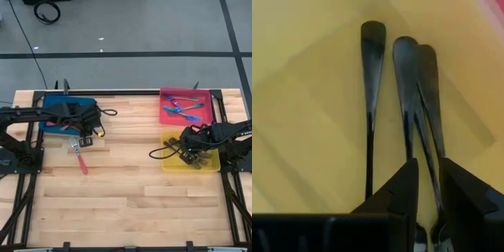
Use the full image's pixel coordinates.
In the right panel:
Tell me how to nudge the arm so it's aiming right at the dark grey fork at pixel 408,91.
a) 0.011 m left, 0.020 m down
b) 0.011 m left, 0.020 m up
b
In the direction the fingers point, how far is the dark grey fork at pixel 408,91 ahead of the jaws?
a) 0.028 m
b) 0.077 m
c) 0.128 m
d) 0.046 m
b
